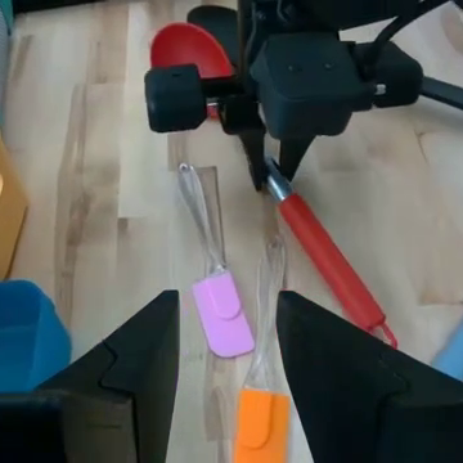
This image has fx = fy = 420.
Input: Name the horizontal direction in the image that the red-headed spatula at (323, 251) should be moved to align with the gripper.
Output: Left.
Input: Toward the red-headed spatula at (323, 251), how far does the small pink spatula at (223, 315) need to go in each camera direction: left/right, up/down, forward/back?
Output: Right 72 mm, then up 46 mm, then forward 2 mm.
